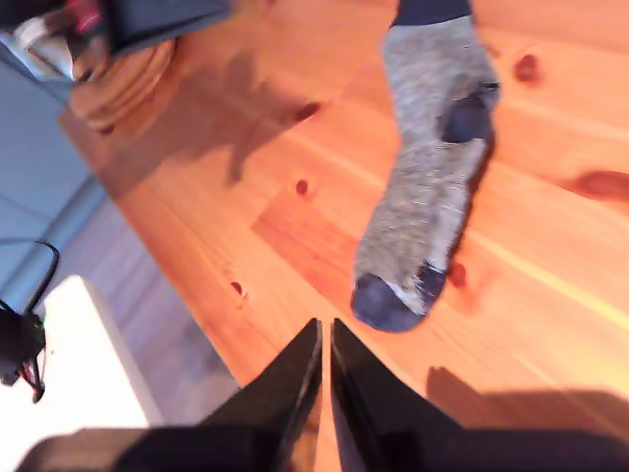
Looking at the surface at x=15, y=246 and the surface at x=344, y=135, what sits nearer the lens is the surface at x=344, y=135.
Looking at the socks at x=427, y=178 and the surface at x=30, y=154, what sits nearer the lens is the socks at x=427, y=178.
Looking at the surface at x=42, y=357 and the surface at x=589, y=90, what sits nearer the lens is the surface at x=589, y=90.
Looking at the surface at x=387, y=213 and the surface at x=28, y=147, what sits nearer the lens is the surface at x=387, y=213.
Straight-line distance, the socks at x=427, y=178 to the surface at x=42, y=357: 428 mm.
